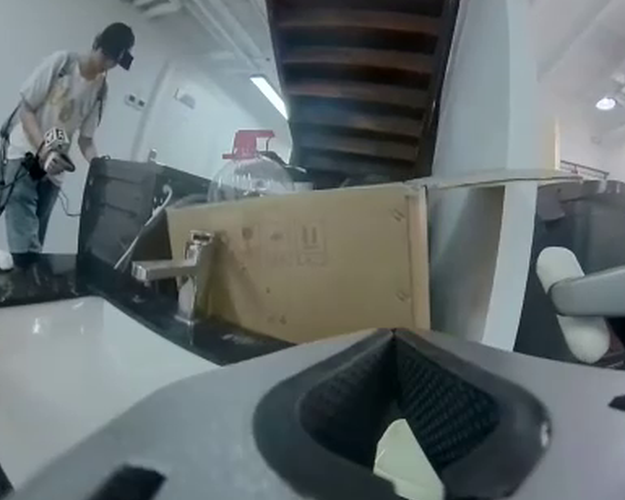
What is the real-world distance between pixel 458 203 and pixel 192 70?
305.8 cm

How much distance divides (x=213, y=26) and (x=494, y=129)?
8.758 ft

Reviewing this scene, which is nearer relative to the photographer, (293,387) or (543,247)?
(293,387)

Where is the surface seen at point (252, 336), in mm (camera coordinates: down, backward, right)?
(155, -455, -111)

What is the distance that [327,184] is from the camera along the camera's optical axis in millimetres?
2589

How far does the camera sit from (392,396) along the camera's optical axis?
0.106 m

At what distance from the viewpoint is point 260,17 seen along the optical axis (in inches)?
68.97

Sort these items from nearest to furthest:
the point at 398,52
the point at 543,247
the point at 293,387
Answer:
the point at 293,387 → the point at 543,247 → the point at 398,52

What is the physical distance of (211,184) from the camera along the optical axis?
67.0 cm

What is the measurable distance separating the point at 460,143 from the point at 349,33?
1.165 meters

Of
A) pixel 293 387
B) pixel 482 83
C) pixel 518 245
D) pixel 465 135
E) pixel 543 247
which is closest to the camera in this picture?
pixel 293 387

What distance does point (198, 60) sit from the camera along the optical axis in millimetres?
2337

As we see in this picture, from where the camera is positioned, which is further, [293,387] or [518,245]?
[518,245]

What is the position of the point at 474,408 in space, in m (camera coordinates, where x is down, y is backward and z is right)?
(0.051, -0.058, 0.044)

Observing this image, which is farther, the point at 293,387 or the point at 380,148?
the point at 380,148

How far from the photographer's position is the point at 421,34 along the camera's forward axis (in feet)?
3.660

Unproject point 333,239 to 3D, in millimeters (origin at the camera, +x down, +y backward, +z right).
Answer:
(-15, -372, 31)

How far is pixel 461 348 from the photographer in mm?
82

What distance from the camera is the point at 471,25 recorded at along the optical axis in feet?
2.674

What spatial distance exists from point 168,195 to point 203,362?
1.956 feet

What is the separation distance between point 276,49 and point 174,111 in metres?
1.457

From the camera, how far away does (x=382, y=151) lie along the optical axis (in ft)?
6.924

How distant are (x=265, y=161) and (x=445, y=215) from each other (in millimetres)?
971
